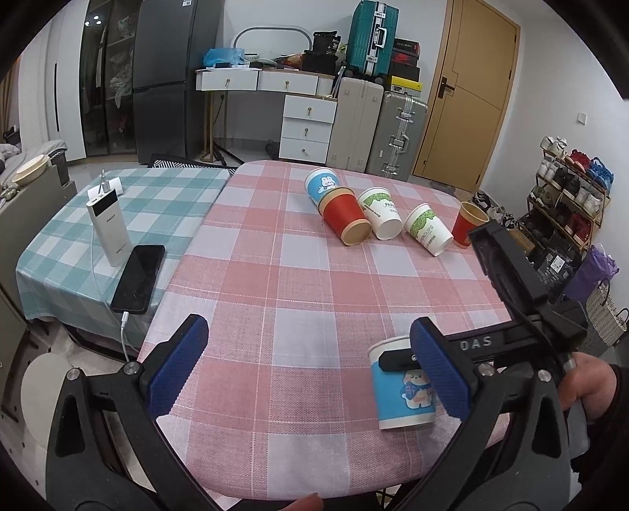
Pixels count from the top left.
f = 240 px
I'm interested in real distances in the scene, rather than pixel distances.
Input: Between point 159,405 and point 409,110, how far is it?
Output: 1840 millimeters
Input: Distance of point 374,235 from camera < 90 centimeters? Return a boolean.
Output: True
